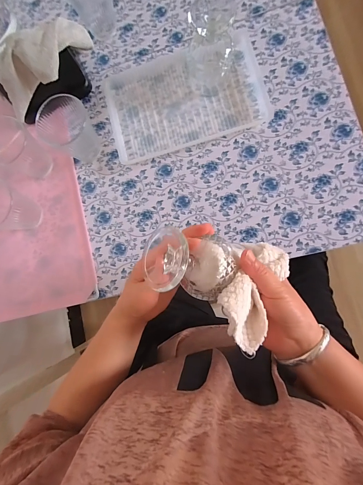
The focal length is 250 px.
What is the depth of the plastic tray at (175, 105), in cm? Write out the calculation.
Endpoints: (110, 123), (260, 74)
True size ≈ 26.0 cm
Size in pixels = √((260 − 110)² + (123 − 74)²) = 158 px
Depth = focal length × true size ÷ size in pixels = 250 × 26.0 ÷ 158 = 41.1 cm
